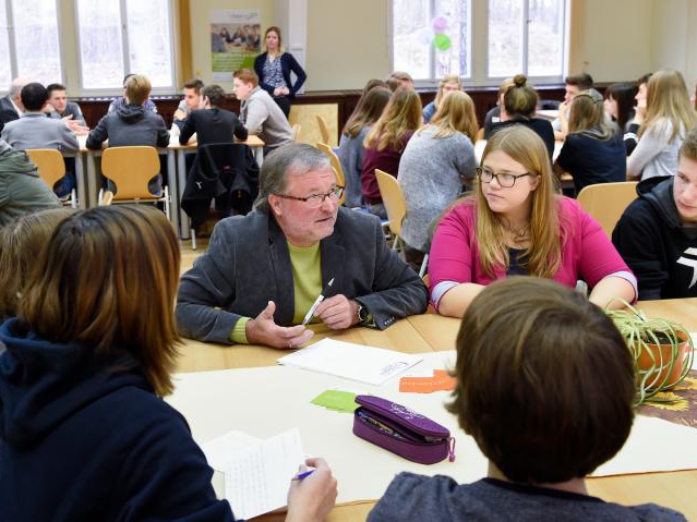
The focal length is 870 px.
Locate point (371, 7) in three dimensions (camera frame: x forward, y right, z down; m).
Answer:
(11.22, 0.30, -3.28)

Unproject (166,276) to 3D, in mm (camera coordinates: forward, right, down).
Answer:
(1396, -292, 24)

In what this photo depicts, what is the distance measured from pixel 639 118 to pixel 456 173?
7.38 ft

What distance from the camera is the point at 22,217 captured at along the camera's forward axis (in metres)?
2.05

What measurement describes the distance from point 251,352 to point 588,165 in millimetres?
3567

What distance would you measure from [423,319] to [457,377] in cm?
159

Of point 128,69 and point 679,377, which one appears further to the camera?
point 128,69

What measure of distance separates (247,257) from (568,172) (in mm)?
3575

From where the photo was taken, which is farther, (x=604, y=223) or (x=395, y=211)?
(x=395, y=211)

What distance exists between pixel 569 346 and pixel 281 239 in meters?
1.71

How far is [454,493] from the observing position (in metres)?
1.07

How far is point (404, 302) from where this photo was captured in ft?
8.74

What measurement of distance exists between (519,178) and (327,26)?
8.89m

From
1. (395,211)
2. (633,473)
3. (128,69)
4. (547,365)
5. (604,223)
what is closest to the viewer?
(547,365)

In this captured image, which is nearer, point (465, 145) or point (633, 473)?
point (633, 473)

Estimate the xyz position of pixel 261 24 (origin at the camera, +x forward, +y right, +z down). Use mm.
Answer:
(10948, -1098, -2978)

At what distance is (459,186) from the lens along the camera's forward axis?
518 cm

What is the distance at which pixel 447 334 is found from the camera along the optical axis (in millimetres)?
2523

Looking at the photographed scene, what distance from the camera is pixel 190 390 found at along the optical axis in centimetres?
211

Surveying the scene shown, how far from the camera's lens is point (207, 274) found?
2614 mm

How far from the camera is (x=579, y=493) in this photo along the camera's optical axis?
105 cm

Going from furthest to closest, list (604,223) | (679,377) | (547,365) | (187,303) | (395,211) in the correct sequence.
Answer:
1. (395,211)
2. (604,223)
3. (187,303)
4. (679,377)
5. (547,365)

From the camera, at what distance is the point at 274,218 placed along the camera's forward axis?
2658 mm
